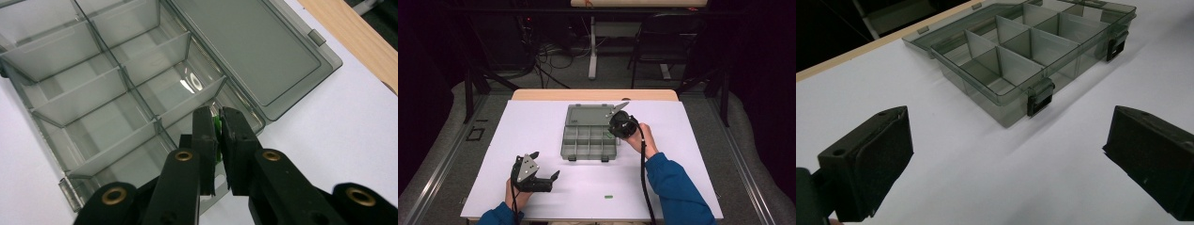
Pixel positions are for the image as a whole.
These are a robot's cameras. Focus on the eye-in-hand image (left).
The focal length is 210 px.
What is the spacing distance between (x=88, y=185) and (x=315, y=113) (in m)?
0.216

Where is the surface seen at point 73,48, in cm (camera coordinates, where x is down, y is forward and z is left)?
(-5.4, 17.0, 10.5)

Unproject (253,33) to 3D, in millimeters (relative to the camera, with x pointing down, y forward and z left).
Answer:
(-88, 228, -60)

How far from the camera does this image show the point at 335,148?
200 millimetres

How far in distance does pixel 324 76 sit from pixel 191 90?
0.477 ft

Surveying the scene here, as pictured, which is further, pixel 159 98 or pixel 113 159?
pixel 159 98

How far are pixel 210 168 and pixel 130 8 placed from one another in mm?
158

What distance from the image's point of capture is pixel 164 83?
0.637 ft

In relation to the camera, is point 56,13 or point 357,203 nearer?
point 357,203

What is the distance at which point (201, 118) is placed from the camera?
3.70 inches

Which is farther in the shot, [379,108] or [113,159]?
[379,108]

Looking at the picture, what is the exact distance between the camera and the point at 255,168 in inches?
2.74

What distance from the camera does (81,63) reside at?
188 millimetres

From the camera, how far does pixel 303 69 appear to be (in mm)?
220

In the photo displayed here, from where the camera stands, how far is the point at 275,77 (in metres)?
0.212

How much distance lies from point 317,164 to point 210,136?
161 mm

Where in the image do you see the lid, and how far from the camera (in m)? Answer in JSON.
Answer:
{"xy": [254, 51], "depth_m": 0.220}

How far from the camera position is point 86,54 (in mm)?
184
